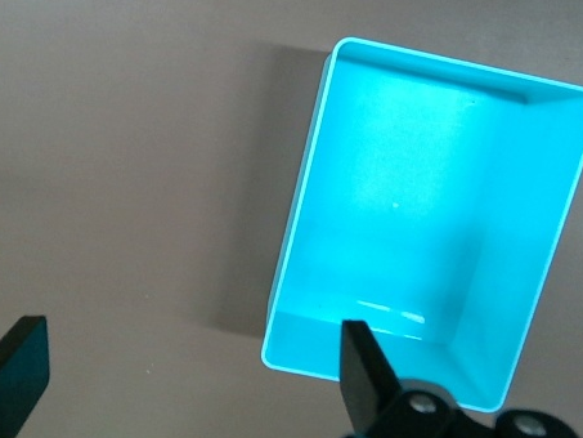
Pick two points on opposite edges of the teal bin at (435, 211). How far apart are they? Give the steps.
Real span: about 23.7 cm
Edges: (295, 196), (552, 258)
Span in pixels = sqrt((552 - 295)^2 + (258 - 196)^2) = 264 px
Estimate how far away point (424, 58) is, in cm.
43.7
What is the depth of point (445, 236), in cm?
55.6
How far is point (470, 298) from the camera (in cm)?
55.6
